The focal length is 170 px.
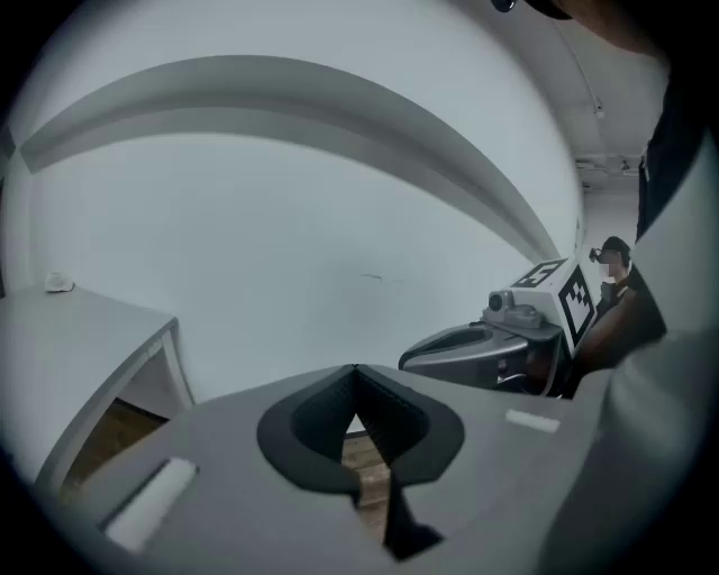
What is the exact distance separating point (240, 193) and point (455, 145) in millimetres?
821

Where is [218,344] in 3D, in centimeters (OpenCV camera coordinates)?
(-48.2, 20.4, 47.3)

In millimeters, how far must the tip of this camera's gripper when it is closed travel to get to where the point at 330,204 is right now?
491

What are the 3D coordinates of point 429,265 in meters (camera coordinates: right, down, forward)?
(0.316, -0.088, 0.710)

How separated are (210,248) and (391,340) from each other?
2.468 feet

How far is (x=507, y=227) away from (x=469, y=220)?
623 millimetres

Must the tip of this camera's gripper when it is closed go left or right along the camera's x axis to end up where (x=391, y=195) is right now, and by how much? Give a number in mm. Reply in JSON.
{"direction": "right", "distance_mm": 110}

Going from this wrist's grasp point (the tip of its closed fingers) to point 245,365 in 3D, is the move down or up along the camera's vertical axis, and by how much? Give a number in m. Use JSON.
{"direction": "down", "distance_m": 0.241}

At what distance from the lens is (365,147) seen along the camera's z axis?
1.526ft

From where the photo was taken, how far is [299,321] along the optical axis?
0.545 m

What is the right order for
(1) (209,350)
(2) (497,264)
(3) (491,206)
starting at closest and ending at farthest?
(1) (209,350) → (3) (491,206) → (2) (497,264)

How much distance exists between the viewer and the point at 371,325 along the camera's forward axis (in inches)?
25.63

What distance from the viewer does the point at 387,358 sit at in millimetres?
732

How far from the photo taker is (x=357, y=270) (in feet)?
1.858

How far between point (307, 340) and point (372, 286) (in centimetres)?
30.1

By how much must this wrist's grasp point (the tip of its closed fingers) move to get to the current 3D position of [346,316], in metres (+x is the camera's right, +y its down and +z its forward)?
(-0.048, 0.056, 0.485)

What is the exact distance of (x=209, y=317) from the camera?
44.7 centimetres

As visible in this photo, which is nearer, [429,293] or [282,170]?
[282,170]

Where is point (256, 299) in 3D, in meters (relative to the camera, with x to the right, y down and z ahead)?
(-0.317, 0.043, 0.486)

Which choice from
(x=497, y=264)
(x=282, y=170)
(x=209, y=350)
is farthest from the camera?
(x=497, y=264)

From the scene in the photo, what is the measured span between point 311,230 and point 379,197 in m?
0.253

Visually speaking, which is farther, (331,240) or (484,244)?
(484,244)

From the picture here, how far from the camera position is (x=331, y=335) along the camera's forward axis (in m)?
0.596

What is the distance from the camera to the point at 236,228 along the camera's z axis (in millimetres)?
421

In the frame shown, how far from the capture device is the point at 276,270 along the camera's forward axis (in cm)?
48.5

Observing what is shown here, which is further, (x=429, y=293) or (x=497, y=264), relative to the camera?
(x=497, y=264)

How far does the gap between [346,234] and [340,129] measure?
0.345m
